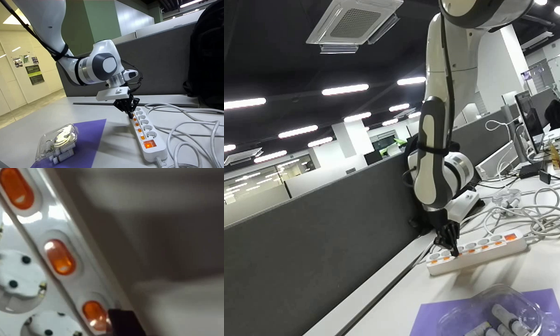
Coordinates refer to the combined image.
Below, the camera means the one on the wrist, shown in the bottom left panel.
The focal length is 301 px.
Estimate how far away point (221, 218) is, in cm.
18.4
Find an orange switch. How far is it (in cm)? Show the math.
Location: (93, 312)
Endpoints: (87, 321), (105, 311)
Span in the image = √((105 − 87)² + (321 − 311)²) = 21 px
Actual span ≈ 1.2 cm
Distance from the camera = focal length × actual span / span in the image = 301 × 1.2 / 21 = 17.2 cm
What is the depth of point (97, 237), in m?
0.20
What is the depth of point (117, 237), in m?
0.19
